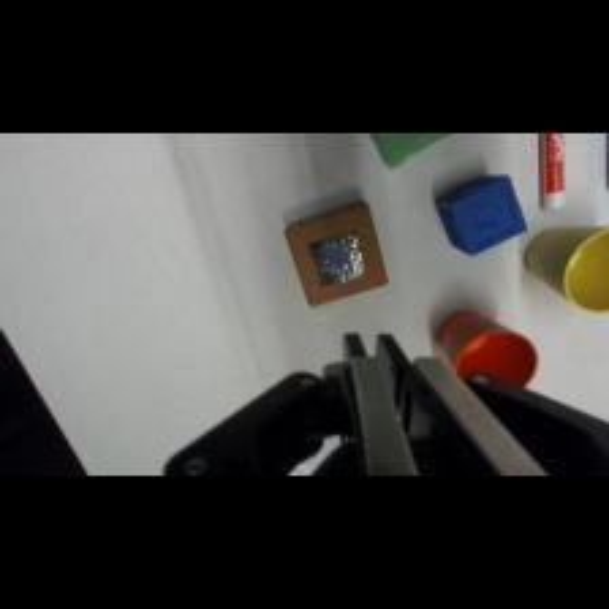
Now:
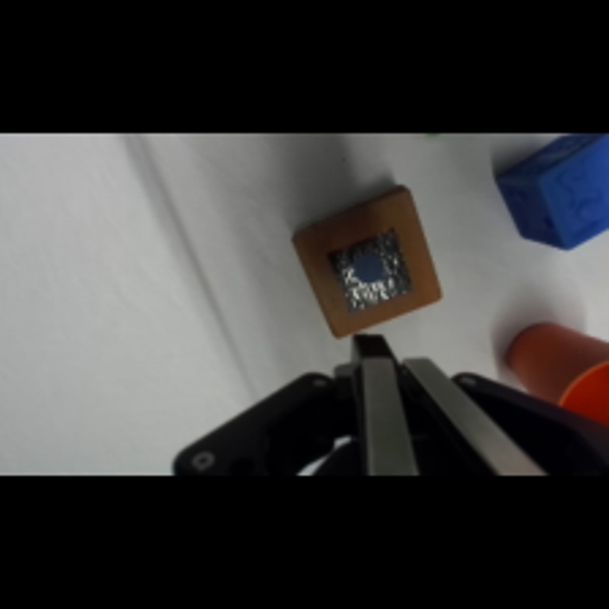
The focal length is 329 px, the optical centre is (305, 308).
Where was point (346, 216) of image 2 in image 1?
[323, 218]
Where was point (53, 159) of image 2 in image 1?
[116, 157]
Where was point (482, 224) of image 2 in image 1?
[423, 233]
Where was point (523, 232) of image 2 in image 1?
[452, 242]
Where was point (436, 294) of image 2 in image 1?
[384, 280]
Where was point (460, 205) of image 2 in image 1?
[408, 218]
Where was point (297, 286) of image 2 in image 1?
[286, 267]
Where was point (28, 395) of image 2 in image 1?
[72, 334]
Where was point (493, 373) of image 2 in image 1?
[427, 347]
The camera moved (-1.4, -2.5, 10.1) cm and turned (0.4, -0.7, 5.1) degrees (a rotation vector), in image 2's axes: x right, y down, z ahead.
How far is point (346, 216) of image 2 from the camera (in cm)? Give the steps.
In image 1: (323, 218)
Lens distortion: small
Corrected for the turn = (323, 218) rotated by (-0.4, 0.7, -5.1) degrees = (319, 219)
Shift in x = 319 - 346 = -27 px
Pixels from centre = 319 - 305 = 14 px
Depth = (focal length * move right - pixels from centre * move ahead) / shift = (329 * (-1.4) - 14 * 10.1) / (-27) = (-460.6 - 141.4) / (-27) = -602 / (-27) = 22.3 cm
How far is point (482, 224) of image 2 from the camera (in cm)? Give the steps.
In image 1: (423, 233)
Lens distortion: small
Corrected for the turn = (423, 233) rotated by (-0.4, 0.7, -5.1) degrees = (420, 225)
Shift in x = 420 - 482 = -62 px
Pixels from centre = 420 - 305 = 115 px
Depth = (focal length * move right - pixels from centre * move ahead) / shift = (329 * (-1.4) - 115 * 10.1) / (-62) = (-460.6 - 1161.5) / (-62) = -1622.1 / (-62) = 26.2 cm
